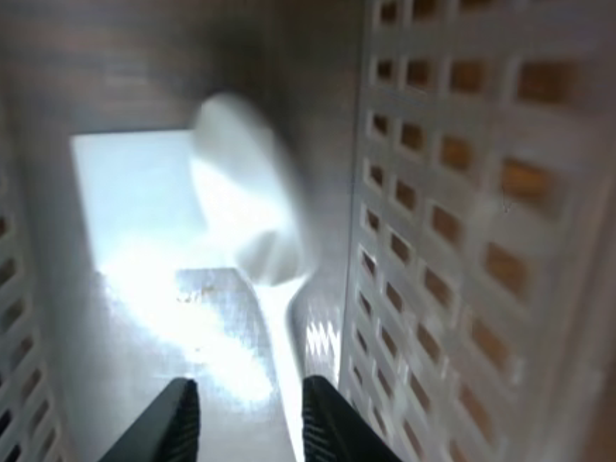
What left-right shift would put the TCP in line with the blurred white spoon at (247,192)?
Right: 0.001m
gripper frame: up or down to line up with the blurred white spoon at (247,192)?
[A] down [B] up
[B] up
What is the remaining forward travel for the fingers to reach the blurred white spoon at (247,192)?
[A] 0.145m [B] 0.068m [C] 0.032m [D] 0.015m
[B] 0.068m
